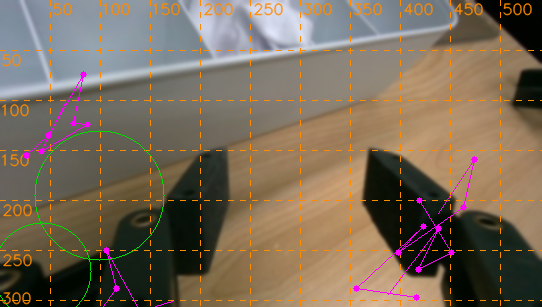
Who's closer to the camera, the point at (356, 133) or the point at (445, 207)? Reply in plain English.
The nearer one is the point at (445, 207).
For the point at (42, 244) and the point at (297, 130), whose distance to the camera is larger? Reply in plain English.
It's the point at (297, 130).
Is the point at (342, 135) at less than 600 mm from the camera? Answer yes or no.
yes
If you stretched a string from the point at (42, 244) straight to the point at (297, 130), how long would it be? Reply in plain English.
About 222 mm, straight-line.
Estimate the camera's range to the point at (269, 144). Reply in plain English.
Somewhere near 270 mm.
